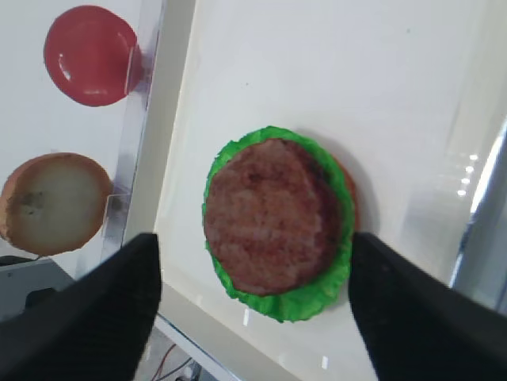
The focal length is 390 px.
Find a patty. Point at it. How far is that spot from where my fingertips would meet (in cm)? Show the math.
Where the fingertips would meet: at (254, 257), depth ≈ 12.2 cm
Patty: at (273, 226), depth ≈ 21.5 cm
Forward = object depth − fingertip depth = 21.5 − 12.2 = 9.3 cm
Right of the fingertips ≈ 1.0 cm
Down from the fingertips ≈ 0.2 cm
Total distance = √(forward² + right² + down²) = √(9.3² + 1.0² + 0.2²) = 9.4 cm
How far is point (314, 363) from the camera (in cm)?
25.7
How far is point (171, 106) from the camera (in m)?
0.330
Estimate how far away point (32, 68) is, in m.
0.501
